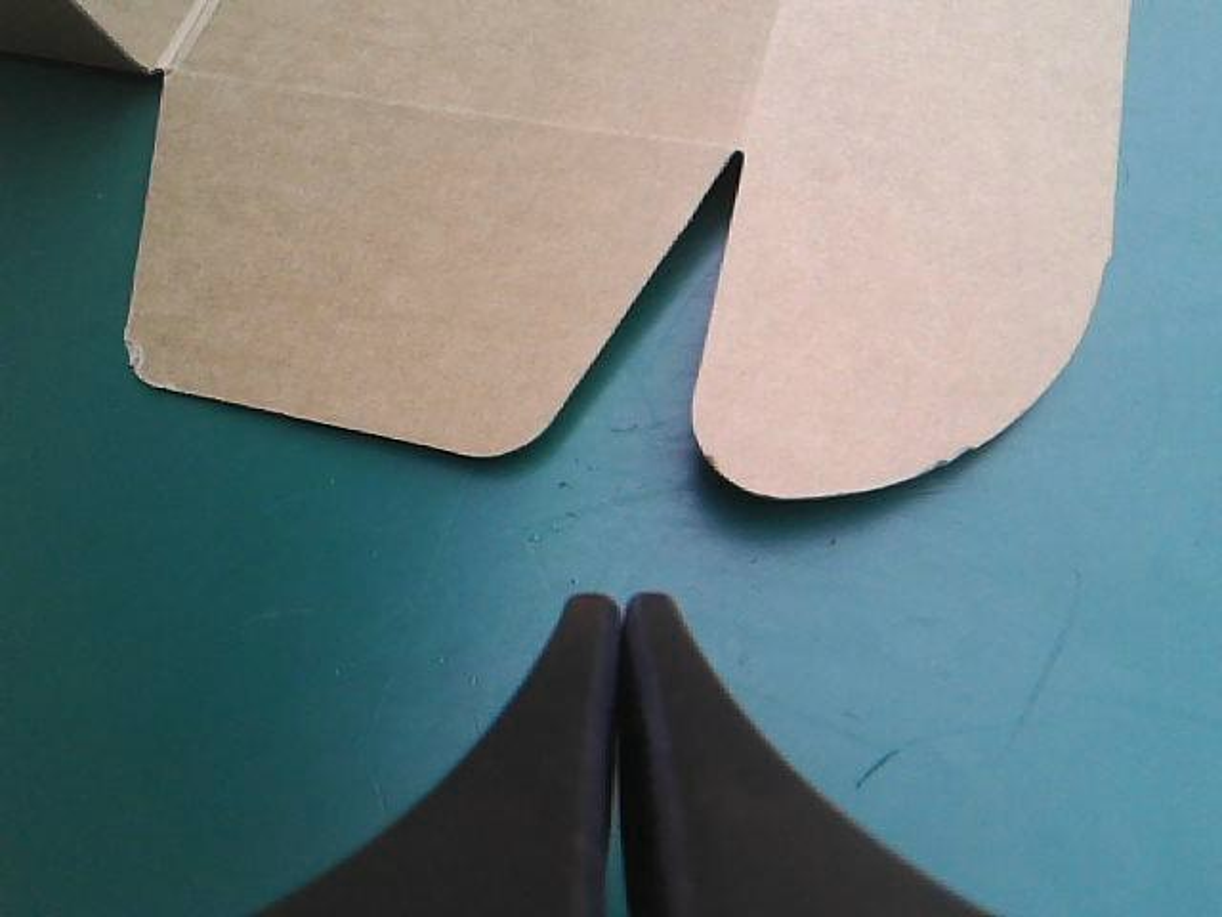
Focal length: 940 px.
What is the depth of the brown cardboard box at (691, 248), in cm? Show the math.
Physical span ≈ 26.3 cm
Edge pixels: (142, 248), (1108, 248)
Apparent span = 1108 − 142 = 966 px
Distance = focal length × physical span / apparent span = 940 × 26.3 / 966 = 25.6 cm
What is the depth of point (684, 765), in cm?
8.0
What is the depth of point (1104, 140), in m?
0.263
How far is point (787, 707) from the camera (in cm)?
21.0
